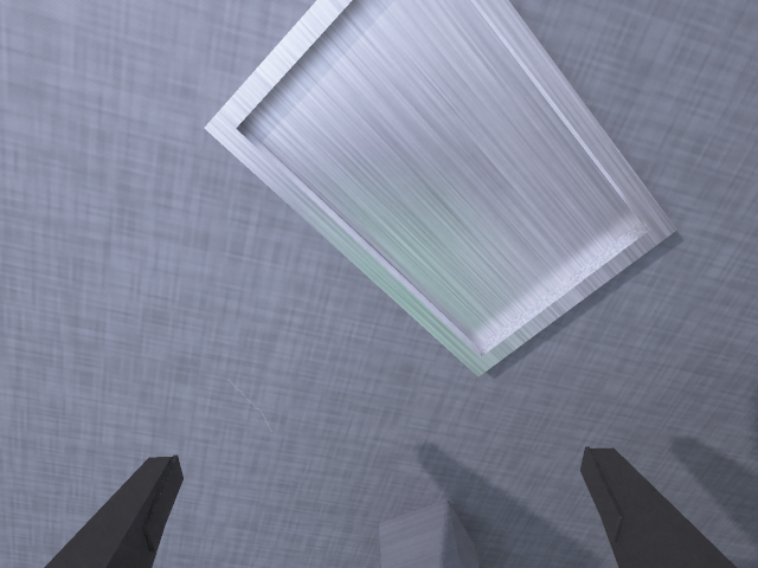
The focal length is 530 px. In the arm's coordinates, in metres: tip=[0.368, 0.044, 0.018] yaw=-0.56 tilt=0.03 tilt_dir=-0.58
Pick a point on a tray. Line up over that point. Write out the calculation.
Tray: at (444, 165)
Where the gripper would land: (371, 296)
Error right in the image ~ 0.028 m
Error up in the image ~ 0.054 m
Image right, in the arm's axes = (cos(yaw), sin(yaw)) = (cos(-0.56), sin(-0.56)) = (0.847, -0.531)
Image up, in the arm's axes = (-sin(yaw), cos(yaw)) = (0.531, 0.847)
Move = error right * image right + error up * image up = 0.028 * (0.847, -0.531) + 0.054 * (0.531, 0.847) = (0.052, 0.031) m
New position = tip + move = (0.368, 0.044) + (0.052, 0.031) = (0.420, 0.075) m
Distance to move = sqrt(0.052**2 + 0.031**2) = 0.061 m
Lined up before moving (within 0.02 m)? 0.061 >= 0.02, so no
